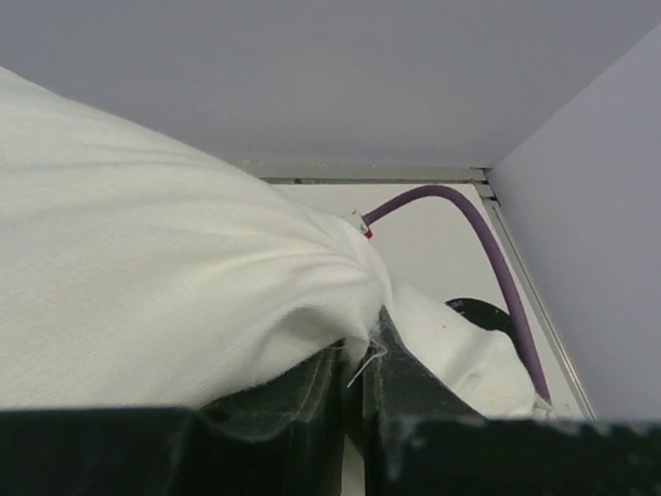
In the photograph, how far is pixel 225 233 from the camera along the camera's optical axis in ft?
0.628

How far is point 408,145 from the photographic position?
0.706m

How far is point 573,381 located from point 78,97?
665 mm

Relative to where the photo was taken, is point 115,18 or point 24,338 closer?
point 24,338

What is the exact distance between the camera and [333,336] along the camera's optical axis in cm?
11.4

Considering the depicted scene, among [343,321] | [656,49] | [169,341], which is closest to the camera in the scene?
[343,321]

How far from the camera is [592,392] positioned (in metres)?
0.728

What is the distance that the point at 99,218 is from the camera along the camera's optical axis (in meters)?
0.196

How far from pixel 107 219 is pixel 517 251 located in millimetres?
703

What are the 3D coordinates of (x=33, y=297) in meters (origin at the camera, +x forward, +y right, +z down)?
(0.179, -0.094, 0.016)

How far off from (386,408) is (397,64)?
1.709 feet

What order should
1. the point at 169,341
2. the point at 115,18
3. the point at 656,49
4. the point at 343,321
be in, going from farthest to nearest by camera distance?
the point at 656,49 > the point at 115,18 > the point at 169,341 > the point at 343,321

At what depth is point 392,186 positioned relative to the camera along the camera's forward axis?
2.332 ft

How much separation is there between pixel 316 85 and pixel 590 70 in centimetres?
38.4

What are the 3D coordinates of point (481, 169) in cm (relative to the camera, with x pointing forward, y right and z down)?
(84.5, 24.0, -12.4)

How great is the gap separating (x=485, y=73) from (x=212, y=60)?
31.5 cm

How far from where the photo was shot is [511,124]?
29.09 inches

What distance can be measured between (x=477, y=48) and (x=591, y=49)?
178 mm

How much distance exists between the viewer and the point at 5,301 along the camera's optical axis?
0.582 feet

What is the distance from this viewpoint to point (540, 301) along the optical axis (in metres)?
0.760

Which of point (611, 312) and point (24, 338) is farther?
point (611, 312)

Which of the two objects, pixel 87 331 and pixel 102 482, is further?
pixel 87 331

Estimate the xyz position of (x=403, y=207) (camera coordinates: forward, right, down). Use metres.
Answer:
(0.697, 0.096, -0.052)
